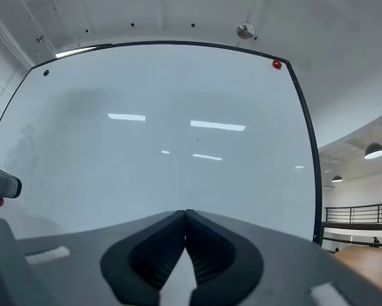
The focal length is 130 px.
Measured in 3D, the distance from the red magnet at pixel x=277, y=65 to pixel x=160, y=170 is 41.6 cm.
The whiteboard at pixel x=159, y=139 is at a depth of 22.8 cm.
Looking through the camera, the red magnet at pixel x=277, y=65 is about 29.5 cm away.
